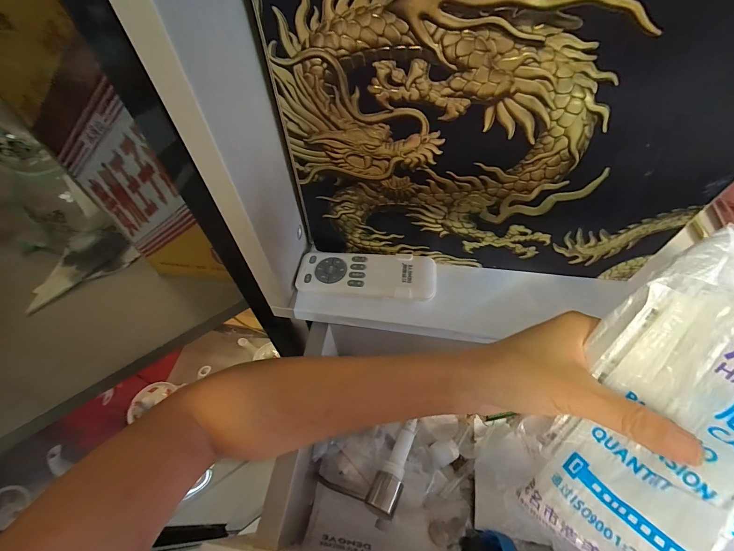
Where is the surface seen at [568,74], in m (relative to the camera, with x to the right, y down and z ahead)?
(0.110, -0.109, 0.185)

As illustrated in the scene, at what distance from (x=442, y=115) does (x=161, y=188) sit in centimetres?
19.2

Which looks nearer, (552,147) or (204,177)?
(204,177)

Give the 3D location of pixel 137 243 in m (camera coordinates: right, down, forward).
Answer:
(-0.197, -0.027, 0.291)

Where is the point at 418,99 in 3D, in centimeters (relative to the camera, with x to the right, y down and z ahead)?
(3.1, -10.7, 20.7)

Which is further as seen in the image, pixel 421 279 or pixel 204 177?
pixel 421 279

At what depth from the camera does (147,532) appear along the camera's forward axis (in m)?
0.208

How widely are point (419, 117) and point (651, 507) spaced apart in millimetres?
250

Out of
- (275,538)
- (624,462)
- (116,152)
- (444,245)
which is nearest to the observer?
(624,462)

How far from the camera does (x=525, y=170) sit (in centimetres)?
23.3

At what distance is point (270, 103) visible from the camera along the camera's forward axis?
0.738 feet

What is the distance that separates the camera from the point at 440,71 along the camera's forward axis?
7.61 inches

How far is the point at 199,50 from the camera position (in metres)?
0.151

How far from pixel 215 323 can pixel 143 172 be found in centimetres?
14.3

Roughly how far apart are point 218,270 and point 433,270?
0.197 metres

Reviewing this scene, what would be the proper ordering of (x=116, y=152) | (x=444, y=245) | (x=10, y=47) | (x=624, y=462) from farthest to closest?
(x=444, y=245)
(x=116, y=152)
(x=624, y=462)
(x=10, y=47)

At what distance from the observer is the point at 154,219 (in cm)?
26.2

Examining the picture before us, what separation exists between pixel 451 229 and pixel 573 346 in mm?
125

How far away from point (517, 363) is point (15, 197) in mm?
475

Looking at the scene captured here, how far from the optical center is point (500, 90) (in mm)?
196

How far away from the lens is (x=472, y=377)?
219 mm

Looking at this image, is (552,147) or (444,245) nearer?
(552,147)

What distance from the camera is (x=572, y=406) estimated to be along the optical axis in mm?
195
